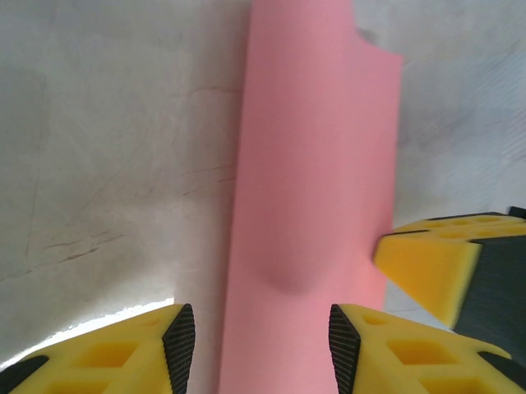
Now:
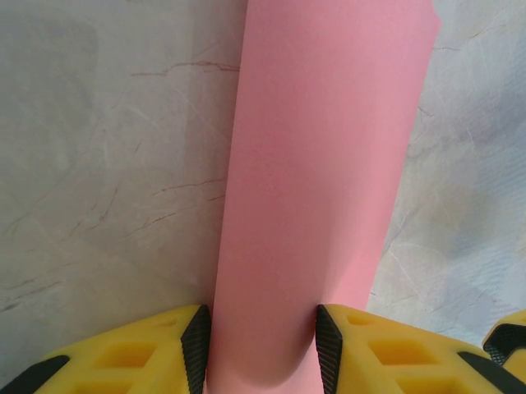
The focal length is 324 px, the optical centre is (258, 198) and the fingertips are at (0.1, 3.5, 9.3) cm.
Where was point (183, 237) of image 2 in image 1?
[201, 208]
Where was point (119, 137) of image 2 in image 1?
[162, 135]
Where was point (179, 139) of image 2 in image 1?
[198, 137]
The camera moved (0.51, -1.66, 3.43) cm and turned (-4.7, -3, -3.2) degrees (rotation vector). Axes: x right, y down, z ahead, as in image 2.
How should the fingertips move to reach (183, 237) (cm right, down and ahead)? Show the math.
Same point in image 1: (201, 208)
Lens distortion: small
With the camera's turn undone = (201, 208) rotated by (4.7, 3, 3.2) degrees = (219, 179)
Shift in y = 179 − 237 = -58 px
Pixels from centre = 179 − 198 = -19 px
Depth = (focal length × move down − pixels from centre × move ahead) ÷ shift = (324 × (-1.66) − (-19) × 3.43) ÷ (-58) = (-537.84 − (-65.17)) ÷ (-58) = -472.67 ÷ (-58) = 8.1 cm
Right of the camera = (x − centre x) × depth ÷ focal length = (183 − 258) × 8.1 ÷ 324 = -1.9 cm
Down from the camera = (y − centre y) × depth ÷ focal length = (237 − 198) × 8.1 ÷ 324 = 1.0 cm
Offset = (right, down, depth) − fingertips = (-1.9, 1.0, 8.1) − (0.1, 3.5, 9.3) = (-2.0, -2.5, -1.2) cm
Would the fingertips close on that exact spot? no
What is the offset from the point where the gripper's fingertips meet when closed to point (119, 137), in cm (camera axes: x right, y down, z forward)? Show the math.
Same point in image 1: (162, 135)
Lens distortion: small
With the camera's turn undone = (162, 135) rotated by (4.7, 3, 3.2) degrees = (183, 103)
Shift in x = 183 − 119 = 64 px
Pixels from centre = 183 − 258 = -75 px
Depth = (focal length × move right − pixels from centre × move ahead) ÷ shift = (324 × 0.51 − (-75) × 3.43) ÷ 64 = (165.24 − (-257.25)) ÷ 64 = 422.49 ÷ 64 = 6.6 cm
Right of the camera = (x − centre x) × depth ÷ focal length = (119 − 258) × 6.6 ÷ 324 = -2.8 cm
Down from the camera = (y − centre y) × depth ÷ focal length = (137 − 198) × 6.6 ÷ 324 = -1.2 cm
Offset = (right, down, depth) − fingertips = (-2.8, -1.2, 6.6) − (0.1, 3.5, 9.3) = (-2.9, -4.7, -2.7) cm
Would the fingertips close on that exact spot? no
